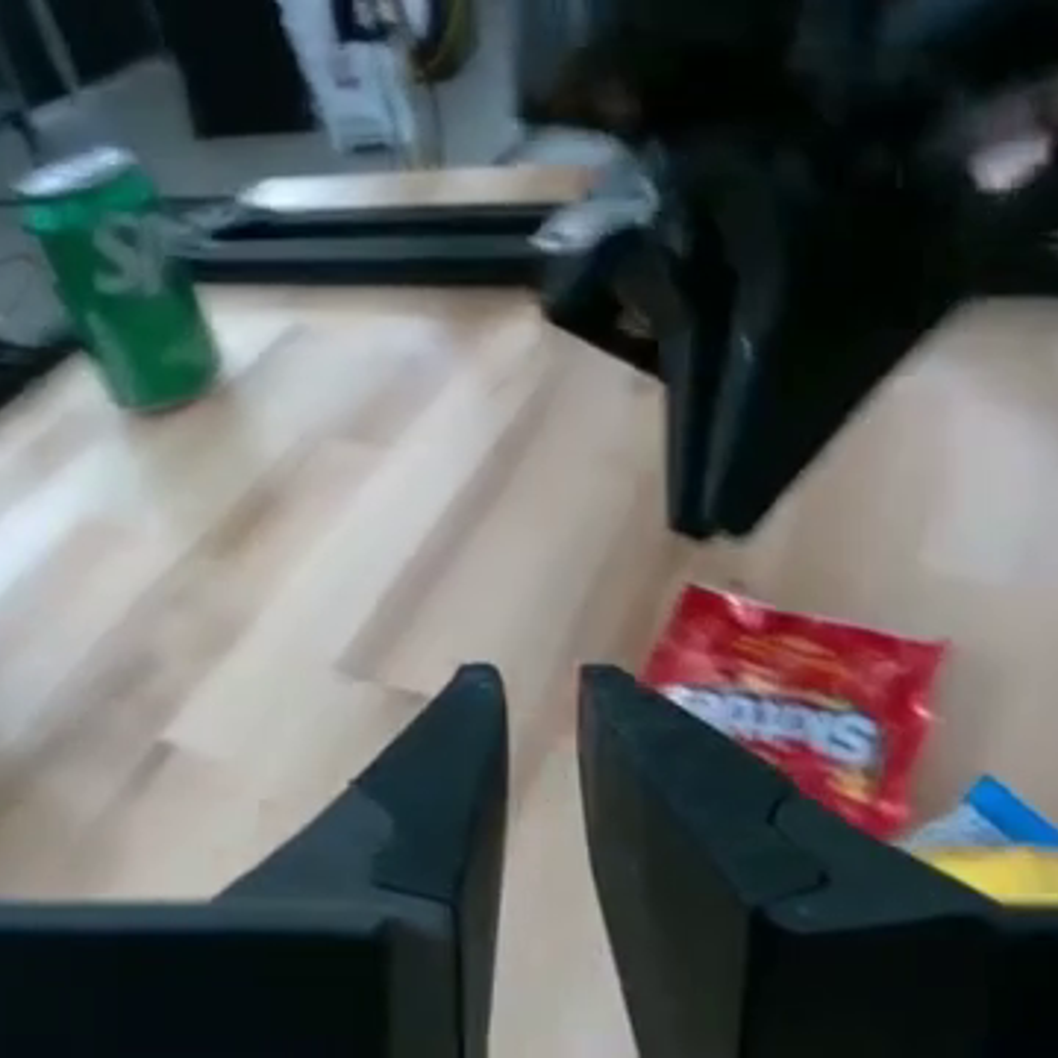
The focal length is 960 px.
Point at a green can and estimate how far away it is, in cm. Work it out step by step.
Pixel: (89, 201)
Edge pixels: (67, 158), (184, 402)
Size in pixels = √((184 − 67)² + (402 − 158)²) = 271 px
Physical size ≈ 12.7 cm
Depth = focal length × physical size ÷ size in pixels = 960 × 12.7 ÷ 271 = 45.0 cm
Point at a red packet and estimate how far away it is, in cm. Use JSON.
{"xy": [809, 686], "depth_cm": 27.5}
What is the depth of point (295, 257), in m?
0.596
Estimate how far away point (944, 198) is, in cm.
19.2
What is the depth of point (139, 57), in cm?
510.0
